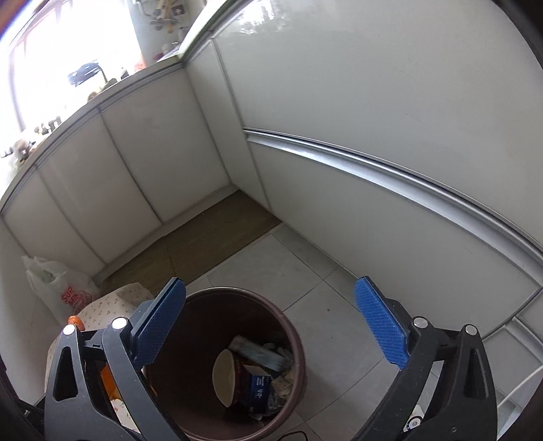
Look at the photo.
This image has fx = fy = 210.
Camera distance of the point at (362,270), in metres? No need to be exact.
~0.43 metres

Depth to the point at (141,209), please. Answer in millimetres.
~838 millimetres

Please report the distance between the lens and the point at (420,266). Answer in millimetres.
~260 millimetres

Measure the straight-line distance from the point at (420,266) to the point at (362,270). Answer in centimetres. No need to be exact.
~18 centimetres

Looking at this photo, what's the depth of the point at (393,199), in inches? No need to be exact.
~10 inches

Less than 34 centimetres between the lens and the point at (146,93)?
No

